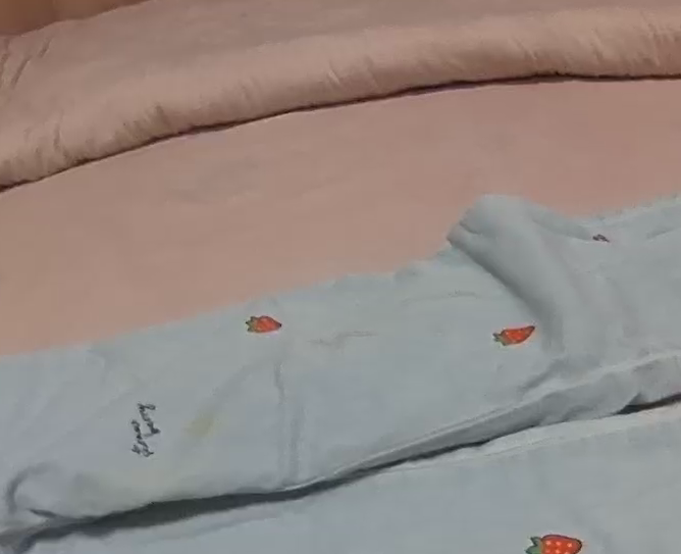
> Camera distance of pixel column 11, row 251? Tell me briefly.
From where the picture was taken, pixel column 11, row 251 is about 58.9 centimeters away.
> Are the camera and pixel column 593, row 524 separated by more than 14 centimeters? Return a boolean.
true
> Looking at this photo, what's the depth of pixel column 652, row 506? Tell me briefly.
The camera sees pixel column 652, row 506 at a depth of 21.8 centimeters.
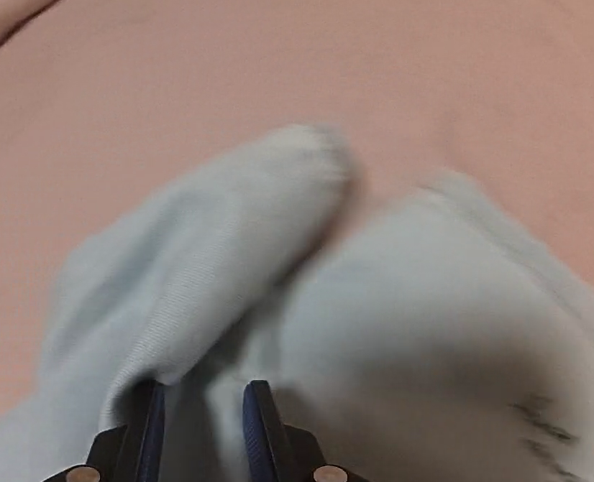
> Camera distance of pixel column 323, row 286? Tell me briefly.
From where the picture was taken, pixel column 323, row 286 is about 14.3 centimeters away.
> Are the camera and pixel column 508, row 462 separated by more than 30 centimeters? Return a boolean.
false
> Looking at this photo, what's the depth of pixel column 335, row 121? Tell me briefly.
The camera sees pixel column 335, row 121 at a depth of 19.3 centimeters.
